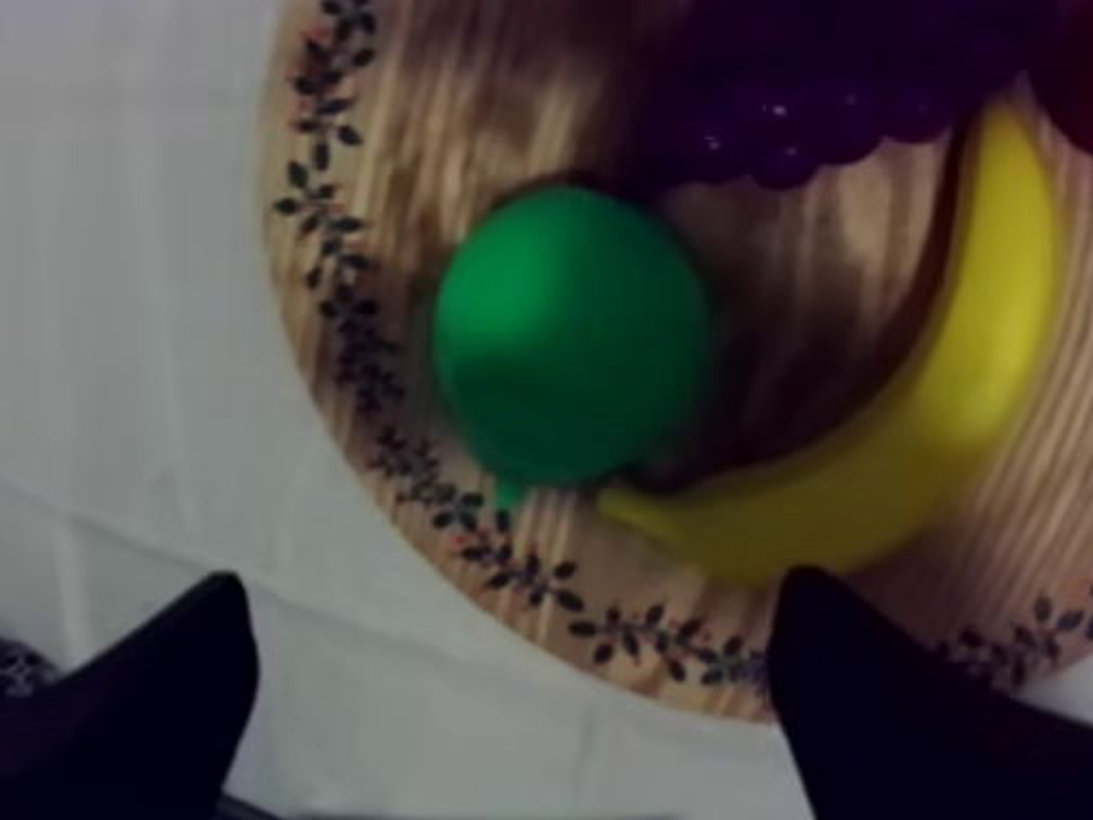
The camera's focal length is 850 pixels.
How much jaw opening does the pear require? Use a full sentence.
The breadth of the pear is about 65 millimetres.
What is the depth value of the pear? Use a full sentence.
From the viewpoint of this photo, the pear is 180 millimetres away.
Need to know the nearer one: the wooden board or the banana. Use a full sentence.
Comparing the wooden board with the banana, the nearer to the camera is the banana.
